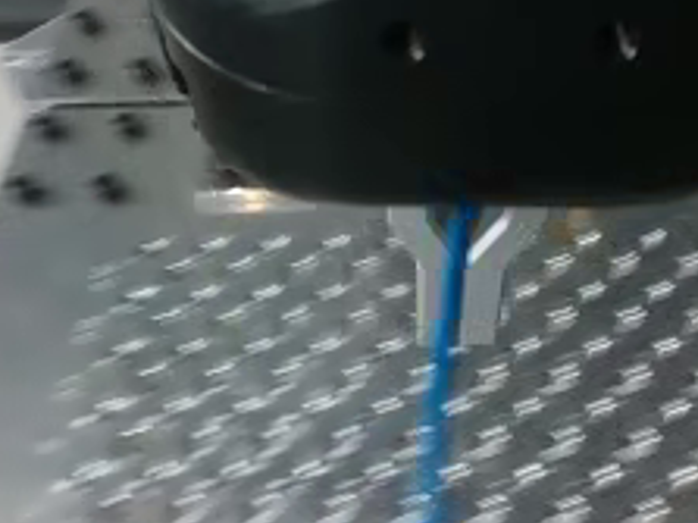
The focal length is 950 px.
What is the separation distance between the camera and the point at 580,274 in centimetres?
29.0

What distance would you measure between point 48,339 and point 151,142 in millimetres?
86

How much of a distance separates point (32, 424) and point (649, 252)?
0.19m

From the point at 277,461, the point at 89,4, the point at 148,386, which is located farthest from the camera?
the point at 89,4

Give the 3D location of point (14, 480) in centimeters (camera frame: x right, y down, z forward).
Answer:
(-9.2, 6.1, 26.7)

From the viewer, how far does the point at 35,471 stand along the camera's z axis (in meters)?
0.27

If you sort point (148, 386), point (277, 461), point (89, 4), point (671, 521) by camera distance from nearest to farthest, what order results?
point (671, 521)
point (277, 461)
point (148, 386)
point (89, 4)

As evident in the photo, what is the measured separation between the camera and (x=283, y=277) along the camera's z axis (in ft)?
0.99

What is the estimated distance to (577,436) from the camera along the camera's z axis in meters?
0.26

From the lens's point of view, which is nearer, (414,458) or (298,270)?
(414,458)

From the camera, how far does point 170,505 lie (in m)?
0.26

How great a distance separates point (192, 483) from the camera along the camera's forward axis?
26.0 cm

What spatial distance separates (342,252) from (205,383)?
61mm

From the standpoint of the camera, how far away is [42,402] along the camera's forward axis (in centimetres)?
28.3

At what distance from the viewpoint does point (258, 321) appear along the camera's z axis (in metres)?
0.29

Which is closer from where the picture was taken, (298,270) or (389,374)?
(389,374)

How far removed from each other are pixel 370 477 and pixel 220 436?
4.5 cm

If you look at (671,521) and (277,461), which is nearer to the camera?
(671,521)

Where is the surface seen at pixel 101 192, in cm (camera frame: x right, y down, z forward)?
(-8.4, -2.3, 33.0)

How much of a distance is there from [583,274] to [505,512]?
8.2 cm

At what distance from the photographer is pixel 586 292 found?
286 mm

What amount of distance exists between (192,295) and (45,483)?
0.07 meters

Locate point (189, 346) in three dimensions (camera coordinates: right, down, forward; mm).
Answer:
(-48, 26, 289)
